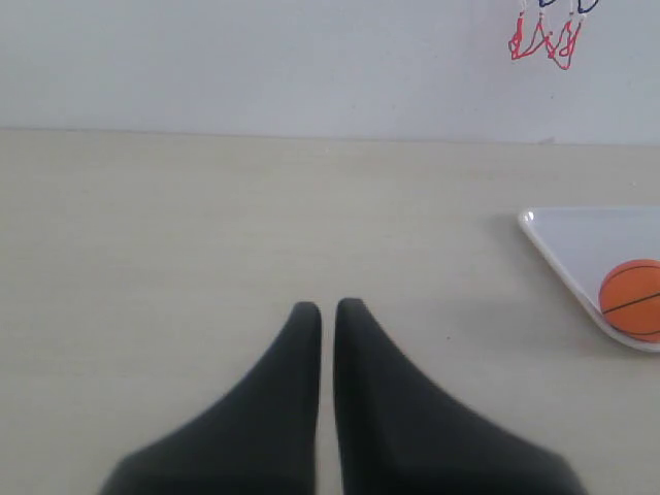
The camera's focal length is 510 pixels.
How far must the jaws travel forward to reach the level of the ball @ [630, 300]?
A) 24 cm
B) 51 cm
A) 24 cm
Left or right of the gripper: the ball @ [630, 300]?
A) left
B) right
B) right
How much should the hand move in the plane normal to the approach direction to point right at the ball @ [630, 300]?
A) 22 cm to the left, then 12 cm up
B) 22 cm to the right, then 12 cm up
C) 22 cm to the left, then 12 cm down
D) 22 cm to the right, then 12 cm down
D) 22 cm to the right, then 12 cm down
